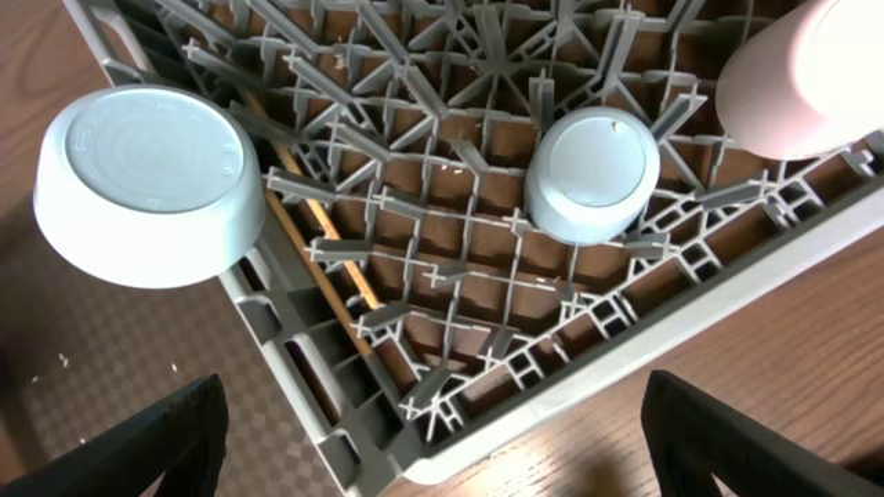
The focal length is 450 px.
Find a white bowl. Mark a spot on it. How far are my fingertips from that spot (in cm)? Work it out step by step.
Where the fingertips would meet: pixel (436, 411), depth ≈ 9.5 cm
White bowl: pixel (148, 199), depth ≈ 22.2 cm
Forward = object depth − fingertip depth = 22.2 − 9.5 = 12.7 cm
Right of the fingertips ≈ -14.4 cm
Down from the fingertips ≈ -5.8 cm
Distance = √(forward² + right² + down²) = √(12.7² + (-14.4)² + (-5.8)²) = 20.1 cm
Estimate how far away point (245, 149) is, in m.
0.259
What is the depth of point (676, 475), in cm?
8.3
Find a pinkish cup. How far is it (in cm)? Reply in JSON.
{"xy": [799, 95], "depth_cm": 18.0}
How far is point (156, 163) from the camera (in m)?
0.232
